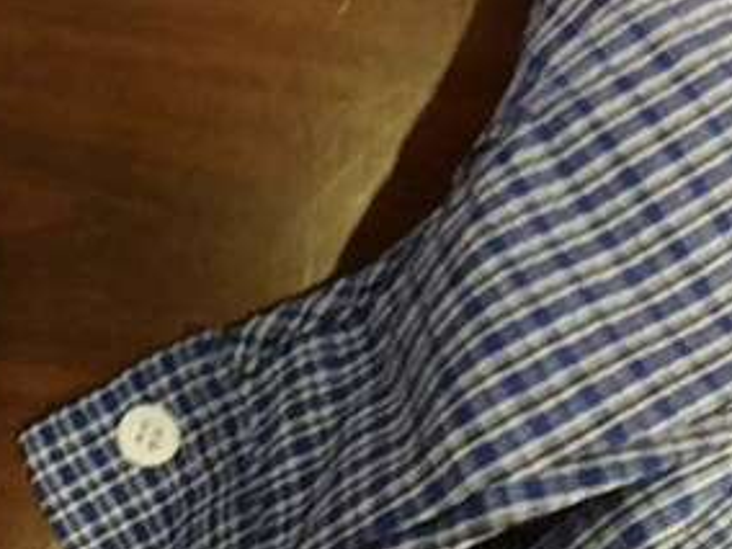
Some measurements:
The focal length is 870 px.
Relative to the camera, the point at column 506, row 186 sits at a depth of 14.2 cm.
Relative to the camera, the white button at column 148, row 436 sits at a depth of 16.5 cm.
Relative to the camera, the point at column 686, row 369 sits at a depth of 12.6 cm.
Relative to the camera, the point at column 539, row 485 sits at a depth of 12.3 cm.
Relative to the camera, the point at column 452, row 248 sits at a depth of 14.2 cm.
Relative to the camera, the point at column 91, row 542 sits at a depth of 16.1 cm.
